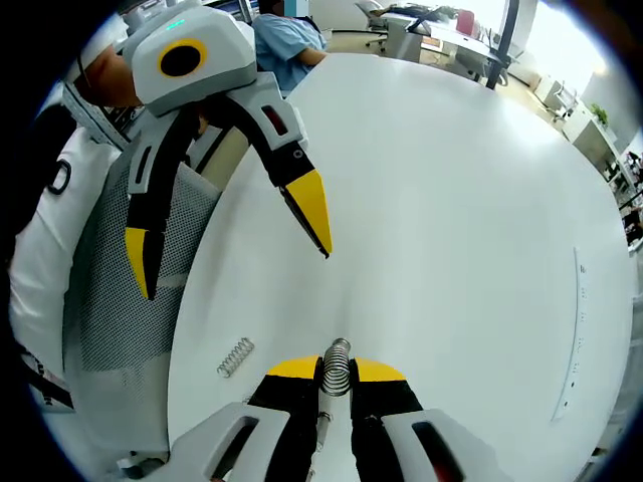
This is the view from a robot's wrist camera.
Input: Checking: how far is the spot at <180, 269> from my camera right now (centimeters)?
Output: About 23.4 centimeters from the camera.
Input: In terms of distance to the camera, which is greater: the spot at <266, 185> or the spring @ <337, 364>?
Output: The spot at <266, 185> sits farther back.
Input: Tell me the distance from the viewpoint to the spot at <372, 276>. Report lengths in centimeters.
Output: About 20.3 centimeters.
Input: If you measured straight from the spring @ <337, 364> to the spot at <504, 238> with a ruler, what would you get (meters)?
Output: Just about 0.247 meters.
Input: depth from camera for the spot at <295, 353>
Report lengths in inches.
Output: The depth is 7.4 inches.
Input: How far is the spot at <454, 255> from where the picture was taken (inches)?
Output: The depth is 7.9 inches.
